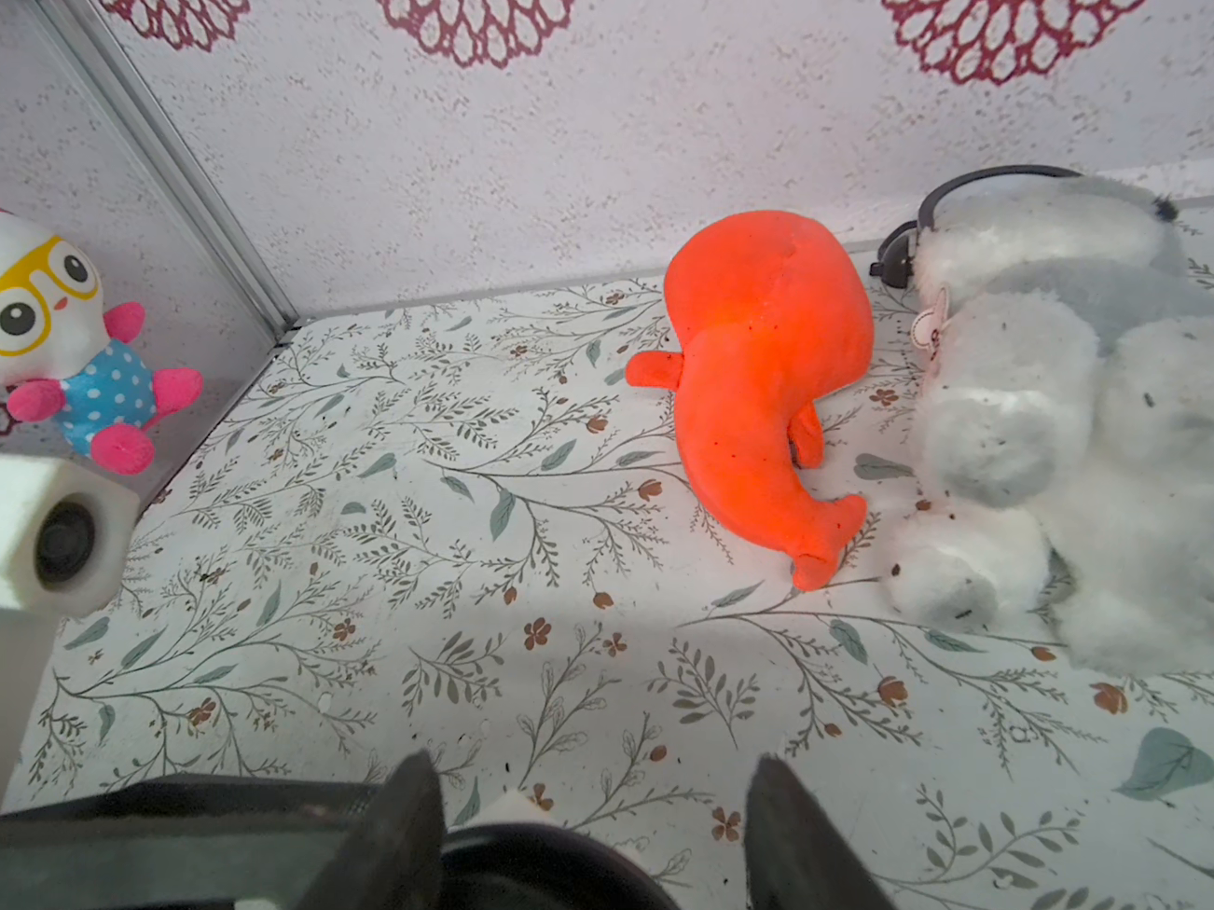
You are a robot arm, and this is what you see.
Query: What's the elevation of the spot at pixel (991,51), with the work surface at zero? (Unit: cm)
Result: 10.3
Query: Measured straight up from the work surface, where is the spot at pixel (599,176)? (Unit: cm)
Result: 7.0
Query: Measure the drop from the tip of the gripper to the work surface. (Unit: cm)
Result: 18.8
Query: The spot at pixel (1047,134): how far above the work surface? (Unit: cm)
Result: 4.1
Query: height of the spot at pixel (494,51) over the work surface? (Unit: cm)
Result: 17.8
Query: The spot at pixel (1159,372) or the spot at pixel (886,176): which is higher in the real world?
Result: spot at pixel (1159,372)
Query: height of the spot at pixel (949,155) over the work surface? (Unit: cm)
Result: 3.8
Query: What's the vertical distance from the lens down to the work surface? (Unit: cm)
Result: 28.7
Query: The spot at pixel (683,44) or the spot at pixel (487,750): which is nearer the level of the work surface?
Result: spot at pixel (487,750)
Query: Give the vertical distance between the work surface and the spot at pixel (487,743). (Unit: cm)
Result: 0.0
